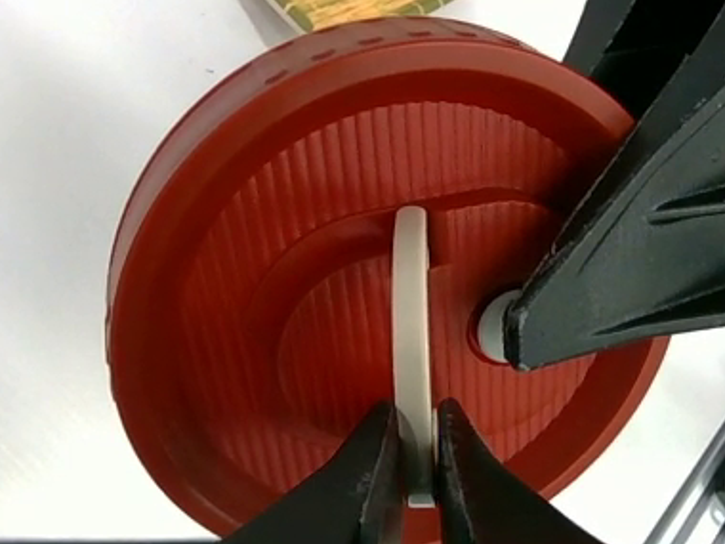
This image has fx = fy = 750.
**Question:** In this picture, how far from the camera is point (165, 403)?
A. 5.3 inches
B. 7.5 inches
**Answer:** A

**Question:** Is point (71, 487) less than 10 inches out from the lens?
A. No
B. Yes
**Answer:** A

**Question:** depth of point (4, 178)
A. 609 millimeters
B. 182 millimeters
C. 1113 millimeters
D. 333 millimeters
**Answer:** D

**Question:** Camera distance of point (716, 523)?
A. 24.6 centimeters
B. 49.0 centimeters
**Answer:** B

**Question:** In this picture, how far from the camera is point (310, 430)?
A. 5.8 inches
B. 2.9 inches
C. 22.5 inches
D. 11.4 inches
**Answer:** A

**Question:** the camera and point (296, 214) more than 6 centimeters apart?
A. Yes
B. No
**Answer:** A

